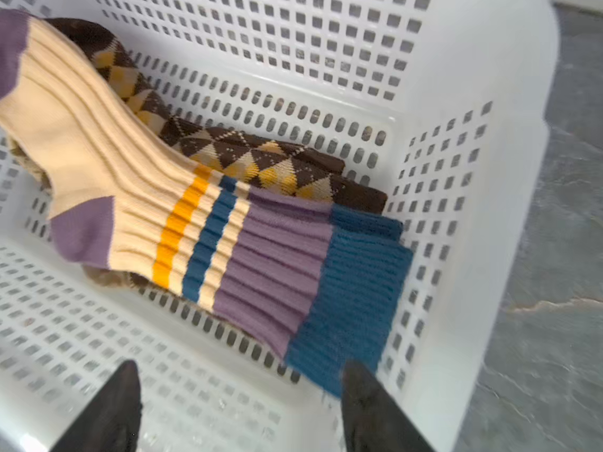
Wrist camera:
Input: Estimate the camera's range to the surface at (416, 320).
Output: 165 mm
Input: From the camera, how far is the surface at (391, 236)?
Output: 203 mm
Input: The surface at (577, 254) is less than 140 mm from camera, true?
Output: No
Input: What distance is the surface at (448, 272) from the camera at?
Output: 153 mm
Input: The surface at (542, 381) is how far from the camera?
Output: 242 mm
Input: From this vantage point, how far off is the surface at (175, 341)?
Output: 247 mm
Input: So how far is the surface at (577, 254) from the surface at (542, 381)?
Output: 72 mm
